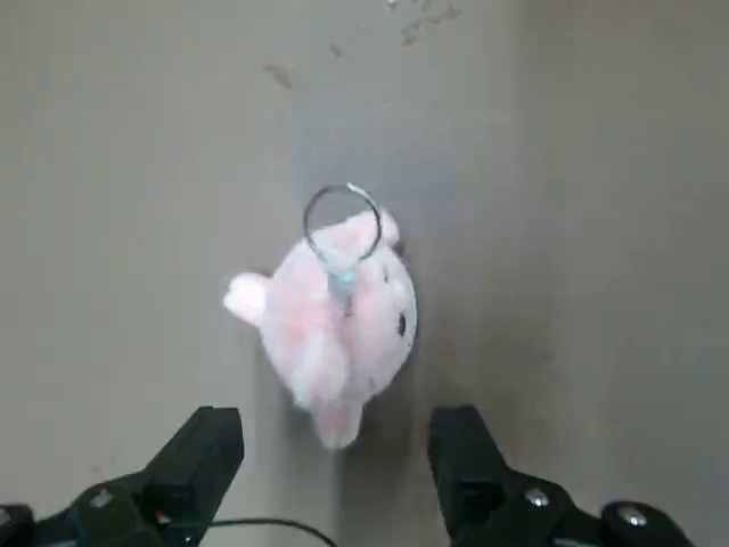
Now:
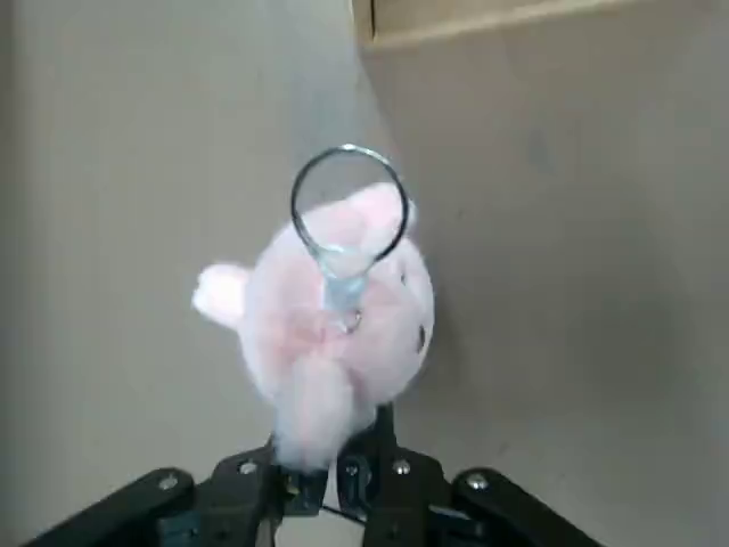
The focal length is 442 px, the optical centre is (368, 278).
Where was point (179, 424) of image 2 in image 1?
[100, 188]
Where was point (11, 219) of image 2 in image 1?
out of view
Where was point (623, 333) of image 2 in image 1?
out of view
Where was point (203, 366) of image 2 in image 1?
[154, 117]
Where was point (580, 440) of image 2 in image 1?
[661, 355]
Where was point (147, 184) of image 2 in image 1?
out of view
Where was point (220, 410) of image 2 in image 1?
[162, 183]
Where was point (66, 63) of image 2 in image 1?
out of view
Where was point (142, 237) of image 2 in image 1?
out of view
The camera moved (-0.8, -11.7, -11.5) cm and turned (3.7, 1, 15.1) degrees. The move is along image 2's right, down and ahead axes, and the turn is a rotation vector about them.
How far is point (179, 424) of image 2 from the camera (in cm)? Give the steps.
Match in image 1: (100, 188)
Lens distortion: small
With the camera's turn undone = (100, 188) rotated by (-3.7, -1, -15.1) degrees = (80, 290)
Disparity in y = 290 - 424 = -134 px
Pixels from centre = 290 - 278 = 12 px
Depth = (focal length * move down - pixels from centre * move ahead) / disparity = (442 * (-11.7) - 12 * (-11.5)) / (-134) = (-5171.4 - (-138)) / (-134) = -5033.4 / (-134) = 37.6 cm
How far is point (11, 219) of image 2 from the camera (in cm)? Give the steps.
Match in image 1: out of view, so can't triangulate
Estimated depth: about 39.6 cm
